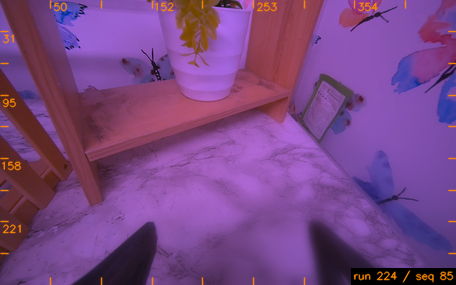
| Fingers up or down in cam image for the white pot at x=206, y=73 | Up |
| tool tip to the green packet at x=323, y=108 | 39 cm |
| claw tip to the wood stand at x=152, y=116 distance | 18 cm |
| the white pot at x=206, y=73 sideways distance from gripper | 3 cm left |
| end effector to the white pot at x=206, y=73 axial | 18 cm |
